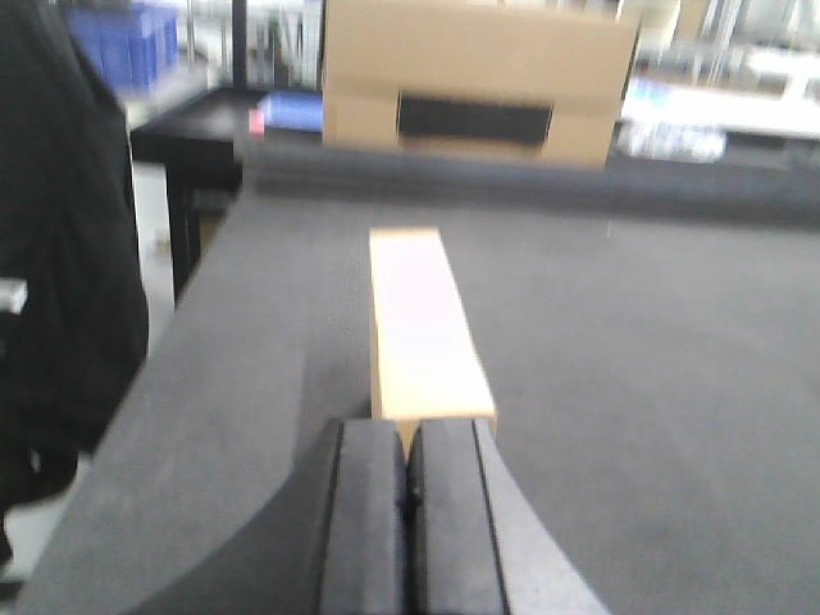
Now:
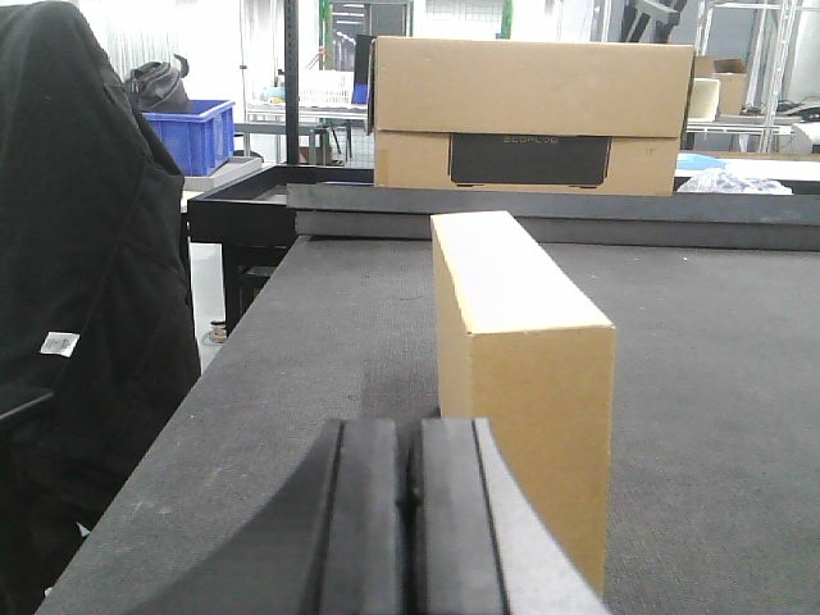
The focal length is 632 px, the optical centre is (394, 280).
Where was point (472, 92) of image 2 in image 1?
[423, 54]
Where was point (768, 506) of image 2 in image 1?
[628, 500]
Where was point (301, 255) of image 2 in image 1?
[248, 213]
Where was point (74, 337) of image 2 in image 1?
[22, 283]
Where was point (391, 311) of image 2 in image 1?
[333, 285]
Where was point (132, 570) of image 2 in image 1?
[101, 562]
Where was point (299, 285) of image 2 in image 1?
[246, 248]
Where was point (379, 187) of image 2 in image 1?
[327, 146]
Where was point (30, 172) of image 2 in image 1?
out of view
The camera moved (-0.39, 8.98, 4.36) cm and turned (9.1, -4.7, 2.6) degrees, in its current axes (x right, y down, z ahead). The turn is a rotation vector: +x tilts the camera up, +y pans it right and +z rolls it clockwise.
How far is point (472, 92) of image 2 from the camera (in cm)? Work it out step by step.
Match in image 1: (423, 54)
Lens distortion: small
Without the rotation = (423, 54) rotated by (-9.1, 4.7, -2.6) degrees = (465, 159)
Shift in y = 159 - 92 = 67 px
Pixels from centre = 159 - 280 = -121 px
Depth = (focal length * move down - pixels from centre * move ahead) / shift = (632 * 8.98 - (-121) * 4.36) / 67 = (5675.36 - (-527.56)) / 67 = 6202.92 / 67 = 92.6 cm
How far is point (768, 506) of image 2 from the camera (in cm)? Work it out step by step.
Match in image 1: (628, 500)
Lens distortion: small
Without the rotation = (628, 500) rotated by (-9.1, 4.7, -2.6) degrees = (722, 617)
Shift in y = 617 - 506 = 111 px
Pixels from centre = 617 - 280 = 337 px
Depth = (focal length * move down - pixels from centre * move ahead) / shift = (632 * 8.98 - 337 * 4.36) / 111 = (5675.36 - 1469.32) / 111 = 4206.04 / 111 = 37.9 cm
